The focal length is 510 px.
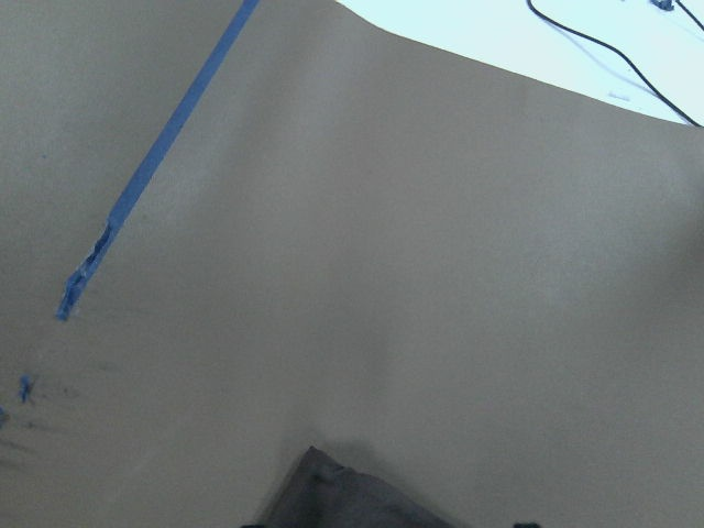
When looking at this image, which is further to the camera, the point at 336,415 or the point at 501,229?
the point at 501,229

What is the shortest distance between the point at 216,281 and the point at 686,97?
1.642 feet

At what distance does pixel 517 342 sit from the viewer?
27.4 centimetres

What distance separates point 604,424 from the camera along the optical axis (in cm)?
26.1

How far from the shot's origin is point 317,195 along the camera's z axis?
0.299 metres

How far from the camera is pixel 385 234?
293mm

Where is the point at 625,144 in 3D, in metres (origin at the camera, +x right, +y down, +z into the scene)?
(0.181, -0.081, 0.338)

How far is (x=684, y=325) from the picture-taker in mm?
289

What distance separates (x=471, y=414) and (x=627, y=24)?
49.5cm

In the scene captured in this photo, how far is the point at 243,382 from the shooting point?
0.823ft

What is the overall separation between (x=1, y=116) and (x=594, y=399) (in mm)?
369

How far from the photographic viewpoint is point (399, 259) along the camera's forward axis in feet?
0.943

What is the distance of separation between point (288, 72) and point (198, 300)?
0.165 metres

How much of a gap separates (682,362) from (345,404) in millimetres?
187

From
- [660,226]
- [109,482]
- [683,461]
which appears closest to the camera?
[109,482]

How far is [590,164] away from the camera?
32.9cm

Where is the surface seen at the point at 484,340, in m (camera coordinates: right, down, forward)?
(0.070, 0.039, 0.273)

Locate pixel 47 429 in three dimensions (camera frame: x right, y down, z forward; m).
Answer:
(-0.139, 0.074, 0.233)

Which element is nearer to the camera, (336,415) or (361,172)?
(336,415)

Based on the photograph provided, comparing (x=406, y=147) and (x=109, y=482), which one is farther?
(x=406, y=147)

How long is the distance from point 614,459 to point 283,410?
0.545ft

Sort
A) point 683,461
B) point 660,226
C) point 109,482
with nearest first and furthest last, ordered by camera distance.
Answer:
point 109,482 < point 683,461 < point 660,226

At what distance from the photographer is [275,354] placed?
258mm
